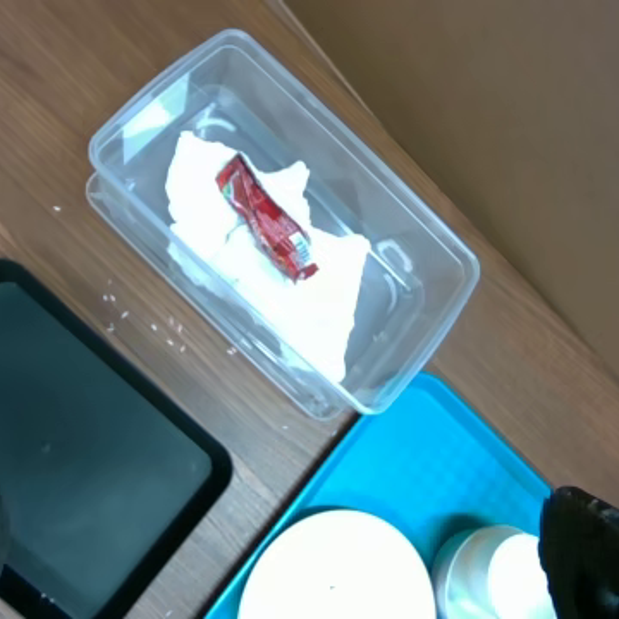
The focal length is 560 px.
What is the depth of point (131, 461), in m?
0.48
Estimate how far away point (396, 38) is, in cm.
55.2
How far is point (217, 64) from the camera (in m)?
0.50
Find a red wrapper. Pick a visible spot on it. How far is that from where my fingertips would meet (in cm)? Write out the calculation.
Where the fingertips would meet: at (272, 508), depth ≈ 9.5 cm
Red wrapper: at (281, 234), depth ≈ 53.1 cm
Forward = object depth − fingertip depth = 53.1 − 9.5 = 43.6 cm
Right of the fingertips ≈ 0.4 cm
Down from the fingertips ≈ -10.6 cm
Distance = √(forward² + right² + down²) = √(43.6² + 0.4² + (-10.6)²) = 44.9 cm
